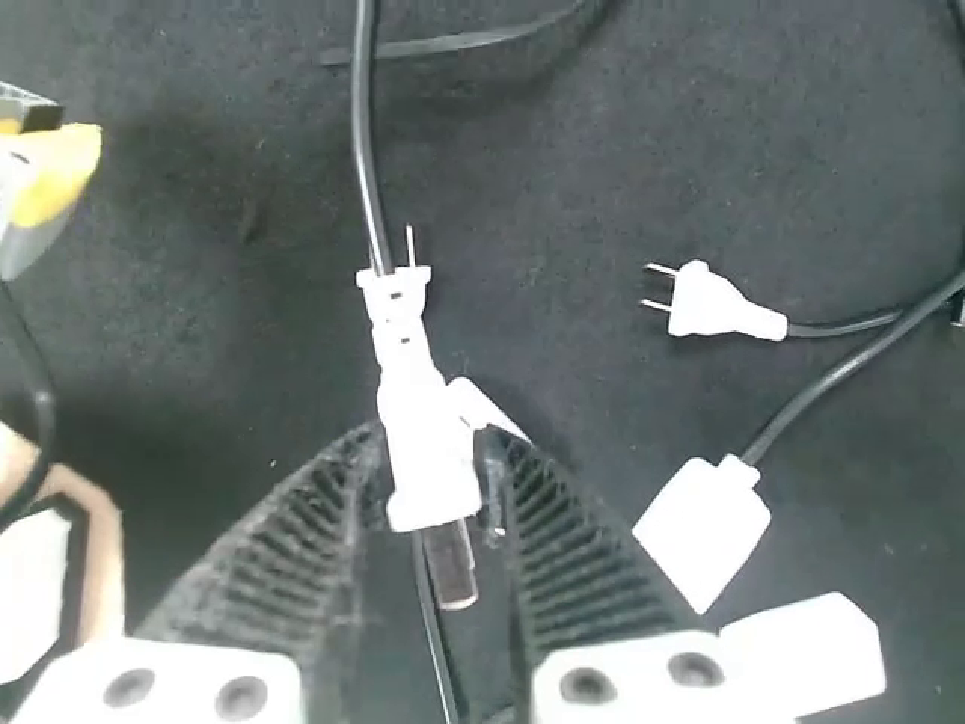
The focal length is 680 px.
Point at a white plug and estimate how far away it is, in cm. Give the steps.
Location: (709, 308)
Edge pixels: (713, 335), (716, 275)
Span in the image = sqrt((716 - 713)**2 + (335 - 275)**2) = 60 px
Real span ~ 2.1 cm
Distance = focal length * real span / span in the image = 680 * 2.1 / 60 = 23.8 cm
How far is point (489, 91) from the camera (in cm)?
22.1
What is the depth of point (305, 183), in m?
0.228
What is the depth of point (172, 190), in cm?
22.9
